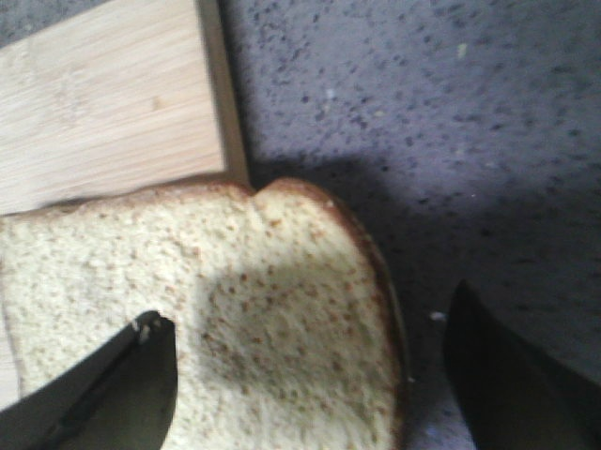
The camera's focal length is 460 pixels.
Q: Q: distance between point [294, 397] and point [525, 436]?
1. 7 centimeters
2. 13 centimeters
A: 1
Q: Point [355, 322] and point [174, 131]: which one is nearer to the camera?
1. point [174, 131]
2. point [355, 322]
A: 2
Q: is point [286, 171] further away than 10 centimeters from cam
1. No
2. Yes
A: 2
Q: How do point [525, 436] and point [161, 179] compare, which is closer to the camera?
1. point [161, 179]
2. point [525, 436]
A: 2
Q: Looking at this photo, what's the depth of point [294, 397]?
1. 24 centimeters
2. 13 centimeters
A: 2
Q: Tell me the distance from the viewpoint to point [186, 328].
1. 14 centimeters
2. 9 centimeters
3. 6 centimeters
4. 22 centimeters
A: 1
